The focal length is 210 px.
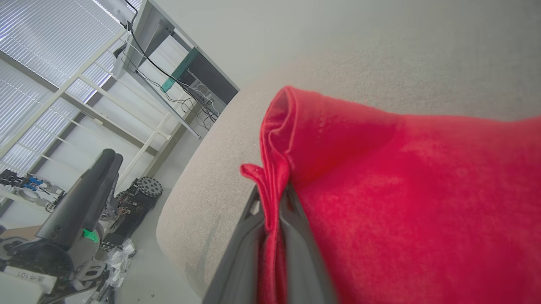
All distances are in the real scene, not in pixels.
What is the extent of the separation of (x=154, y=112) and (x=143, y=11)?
4.768 ft

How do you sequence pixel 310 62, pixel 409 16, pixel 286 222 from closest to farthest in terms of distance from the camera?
pixel 286 222
pixel 409 16
pixel 310 62

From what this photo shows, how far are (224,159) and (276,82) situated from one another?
7.68 inches

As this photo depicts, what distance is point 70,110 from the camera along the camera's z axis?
1.789m

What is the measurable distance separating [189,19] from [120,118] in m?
1.684

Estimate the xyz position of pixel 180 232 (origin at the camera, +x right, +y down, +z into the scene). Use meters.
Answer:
(-0.154, 0.109, 0.355)

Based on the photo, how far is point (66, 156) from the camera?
1.839m

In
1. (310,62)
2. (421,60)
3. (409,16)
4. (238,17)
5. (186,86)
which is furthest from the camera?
(186,86)

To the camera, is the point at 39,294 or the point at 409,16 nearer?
the point at 39,294

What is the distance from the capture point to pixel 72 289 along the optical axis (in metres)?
0.144

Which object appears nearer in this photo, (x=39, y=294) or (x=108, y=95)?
(x=39, y=294)

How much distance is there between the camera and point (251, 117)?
1.362ft

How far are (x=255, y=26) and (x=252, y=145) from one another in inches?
23.58

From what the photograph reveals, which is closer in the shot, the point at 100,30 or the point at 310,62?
the point at 310,62

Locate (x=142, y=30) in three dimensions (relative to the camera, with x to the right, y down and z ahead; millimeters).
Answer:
(-621, -669, 990)

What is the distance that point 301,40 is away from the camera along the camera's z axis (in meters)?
0.696

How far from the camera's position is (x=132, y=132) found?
6.859 ft

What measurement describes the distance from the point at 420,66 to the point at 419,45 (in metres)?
0.035

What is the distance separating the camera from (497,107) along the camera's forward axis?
0.390ft

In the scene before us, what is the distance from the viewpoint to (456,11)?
0.186 meters

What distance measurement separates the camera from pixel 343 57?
288mm

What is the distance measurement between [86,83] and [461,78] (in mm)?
2521

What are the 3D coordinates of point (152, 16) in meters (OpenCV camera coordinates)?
(-0.534, -0.693, 0.927)
